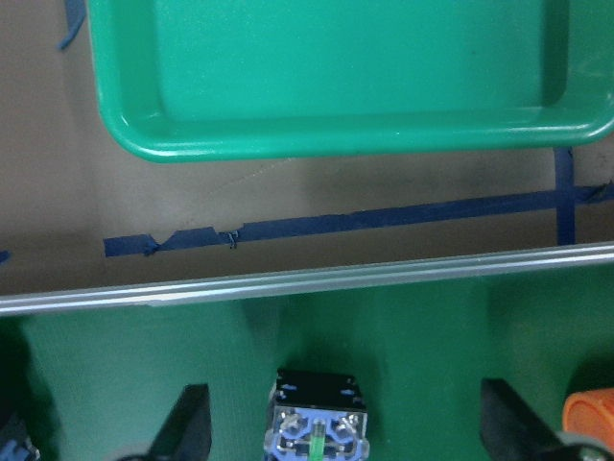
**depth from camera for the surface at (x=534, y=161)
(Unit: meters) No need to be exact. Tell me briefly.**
Depth: 0.24 m.

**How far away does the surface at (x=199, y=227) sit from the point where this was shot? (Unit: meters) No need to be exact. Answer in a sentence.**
The depth is 0.24 m.

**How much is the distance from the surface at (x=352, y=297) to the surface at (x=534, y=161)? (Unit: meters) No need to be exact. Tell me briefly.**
Close to 0.14 m.

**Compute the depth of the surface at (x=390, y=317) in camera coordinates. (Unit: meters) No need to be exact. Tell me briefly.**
Somewhere near 0.18 m.

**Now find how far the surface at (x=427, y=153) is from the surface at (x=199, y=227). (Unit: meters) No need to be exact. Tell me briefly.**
roughly 0.13 m

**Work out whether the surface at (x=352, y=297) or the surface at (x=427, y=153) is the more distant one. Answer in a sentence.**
My answer is the surface at (x=427, y=153).

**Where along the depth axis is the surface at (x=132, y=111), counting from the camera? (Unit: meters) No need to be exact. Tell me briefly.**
0.21 m.

